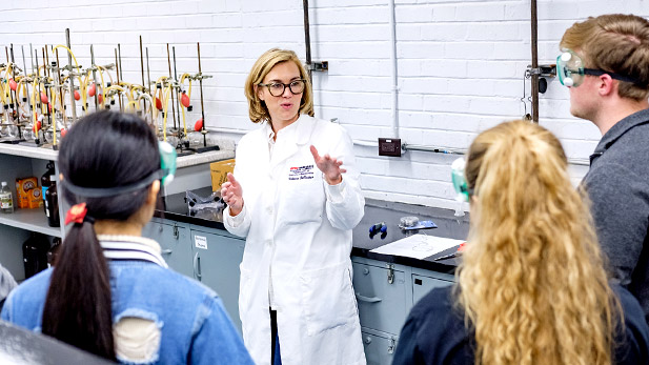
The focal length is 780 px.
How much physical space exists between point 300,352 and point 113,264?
157 cm

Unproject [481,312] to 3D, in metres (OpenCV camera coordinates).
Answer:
(0.24, 0.20, 1.22)

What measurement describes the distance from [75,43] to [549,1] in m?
3.27

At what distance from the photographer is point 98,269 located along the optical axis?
1.24m

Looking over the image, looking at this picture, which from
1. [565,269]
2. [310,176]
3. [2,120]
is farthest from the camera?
[2,120]

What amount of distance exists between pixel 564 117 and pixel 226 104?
75.9 inches

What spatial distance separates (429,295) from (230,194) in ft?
4.75

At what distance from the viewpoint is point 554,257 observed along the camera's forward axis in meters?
1.21

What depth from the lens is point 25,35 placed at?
549 cm

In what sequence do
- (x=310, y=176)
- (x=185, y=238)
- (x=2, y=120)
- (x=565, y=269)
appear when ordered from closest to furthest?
(x=565, y=269) → (x=310, y=176) → (x=185, y=238) → (x=2, y=120)

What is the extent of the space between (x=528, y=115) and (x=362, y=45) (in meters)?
0.93

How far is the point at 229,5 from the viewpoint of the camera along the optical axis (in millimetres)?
4141

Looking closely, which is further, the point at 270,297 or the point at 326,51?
the point at 326,51

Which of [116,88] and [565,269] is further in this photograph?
[116,88]

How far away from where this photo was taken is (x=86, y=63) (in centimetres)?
502

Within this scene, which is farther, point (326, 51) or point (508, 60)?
point (326, 51)

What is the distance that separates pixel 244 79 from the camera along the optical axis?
4129mm

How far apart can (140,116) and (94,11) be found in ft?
12.6

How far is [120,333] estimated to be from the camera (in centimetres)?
125

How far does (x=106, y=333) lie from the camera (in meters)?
1.23

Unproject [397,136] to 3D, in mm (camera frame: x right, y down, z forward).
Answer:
(328, -209, 3543)

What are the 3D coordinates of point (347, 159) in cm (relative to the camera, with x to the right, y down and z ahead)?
(8, -8, 275)

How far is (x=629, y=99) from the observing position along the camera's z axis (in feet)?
6.04
